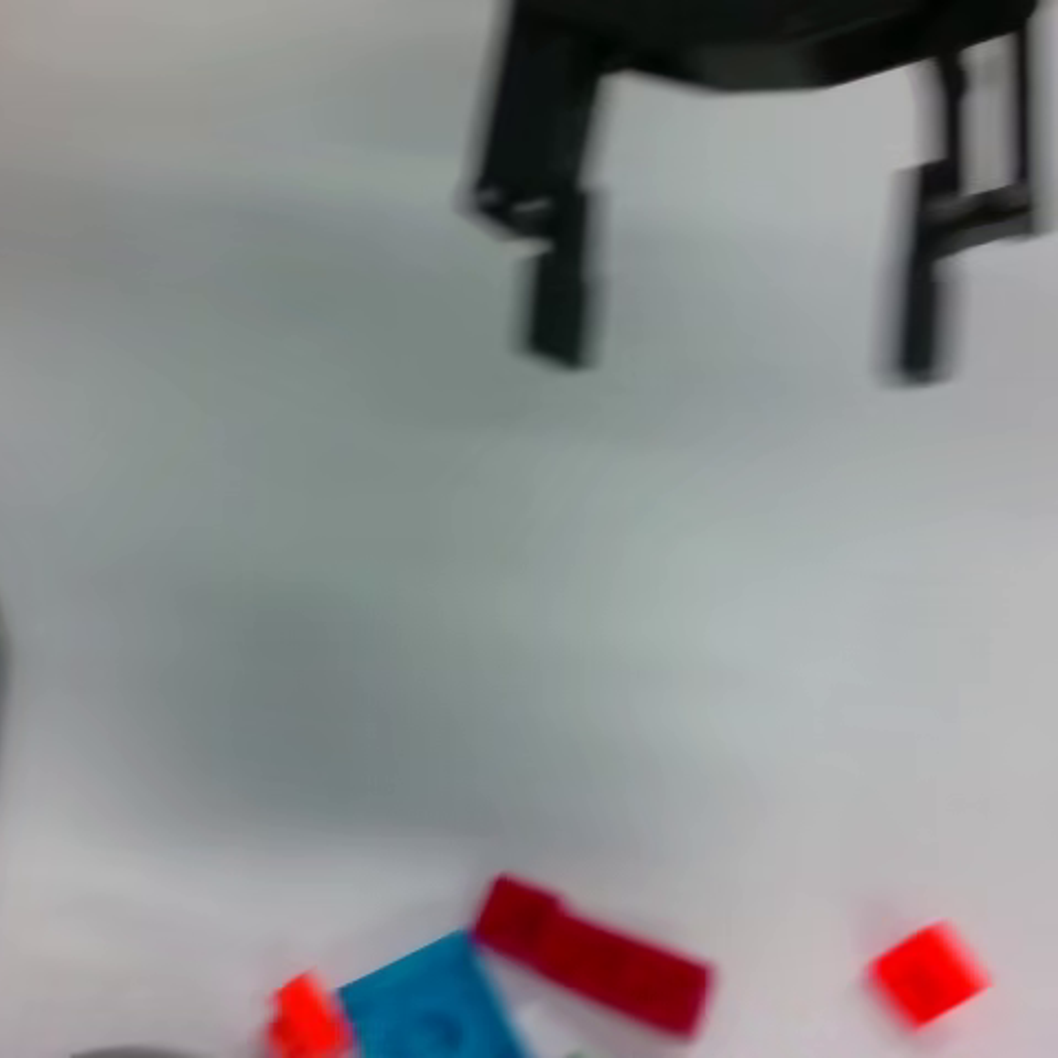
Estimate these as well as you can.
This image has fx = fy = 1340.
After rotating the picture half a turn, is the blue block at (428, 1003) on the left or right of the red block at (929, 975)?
right
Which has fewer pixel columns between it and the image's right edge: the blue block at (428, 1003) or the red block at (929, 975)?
the red block
